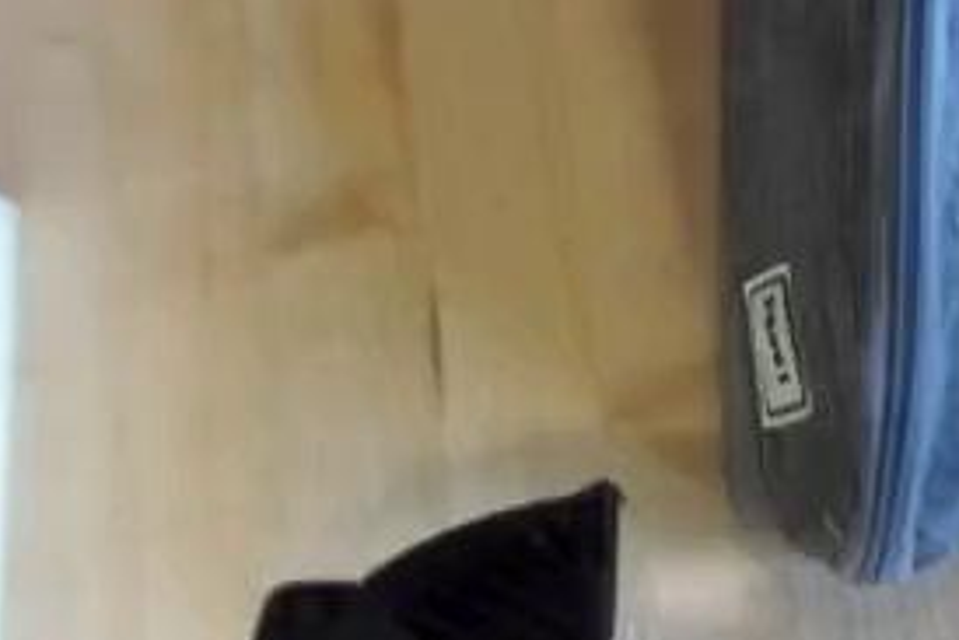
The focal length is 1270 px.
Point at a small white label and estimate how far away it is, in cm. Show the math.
Position in the image: (782, 386)
Edge pixels: (765, 276), (788, 424)
Apparent size = √((788 - 765)² + (424 - 276)²) = 150 px
Real size ≈ 3.4 cm
Distance = focal length × real size / apparent size = 1270 × 3.4 / 150 = 28.8 cm
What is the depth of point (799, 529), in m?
0.287
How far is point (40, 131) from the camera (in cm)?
37.9
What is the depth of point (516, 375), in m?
0.356
